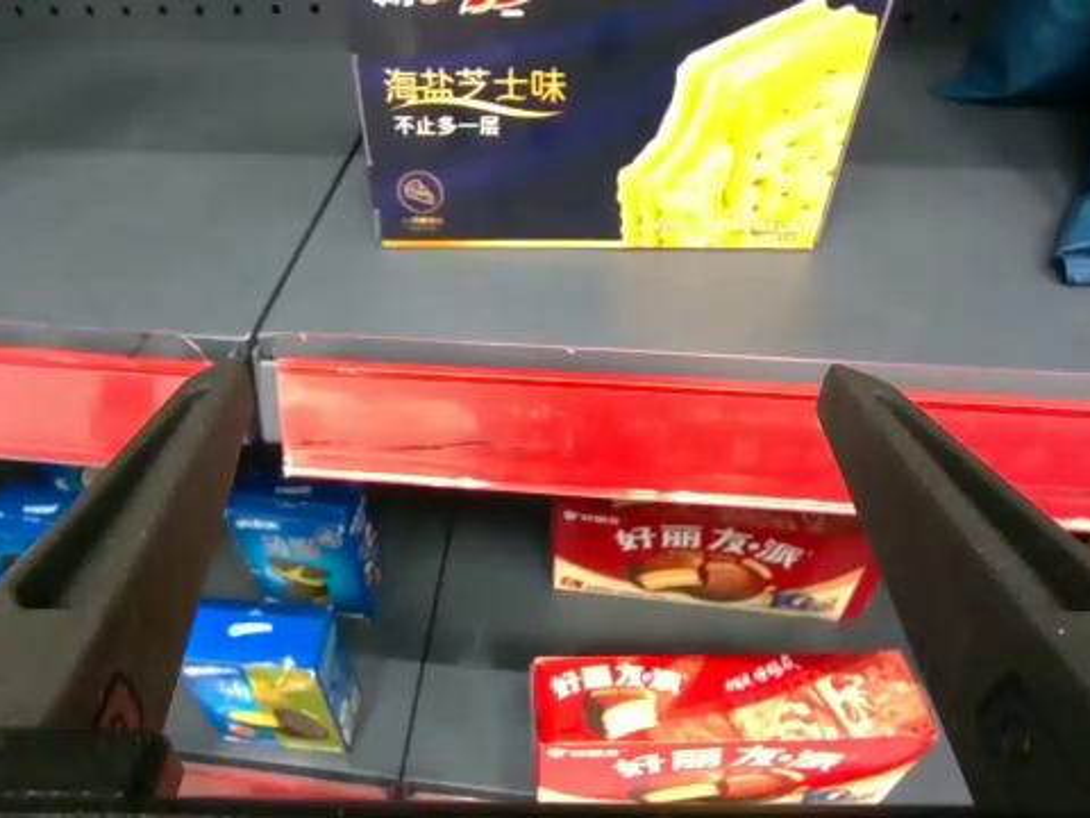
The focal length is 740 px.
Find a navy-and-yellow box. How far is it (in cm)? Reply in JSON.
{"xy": [589, 123], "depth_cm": 25.0}
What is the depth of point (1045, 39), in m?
0.34
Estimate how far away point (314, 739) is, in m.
0.52
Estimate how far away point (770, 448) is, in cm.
23.9
